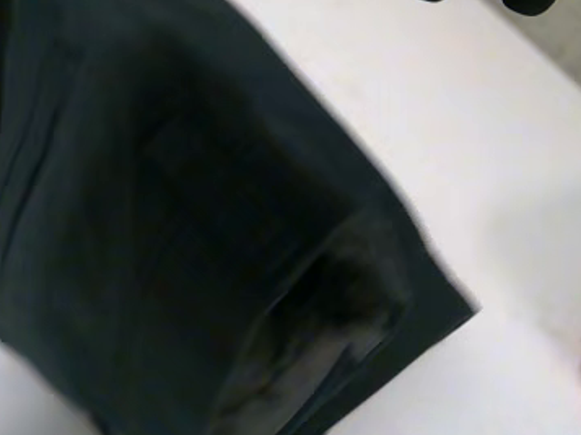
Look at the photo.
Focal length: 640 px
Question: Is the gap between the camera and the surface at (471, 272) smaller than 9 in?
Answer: no

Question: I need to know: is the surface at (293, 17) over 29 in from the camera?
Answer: no

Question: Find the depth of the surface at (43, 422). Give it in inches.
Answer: 10.0 in

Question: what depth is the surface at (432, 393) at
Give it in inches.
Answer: 14.1 in

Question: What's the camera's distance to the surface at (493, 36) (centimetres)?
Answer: 69.2 cm

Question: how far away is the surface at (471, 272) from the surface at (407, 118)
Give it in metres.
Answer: 0.137 m

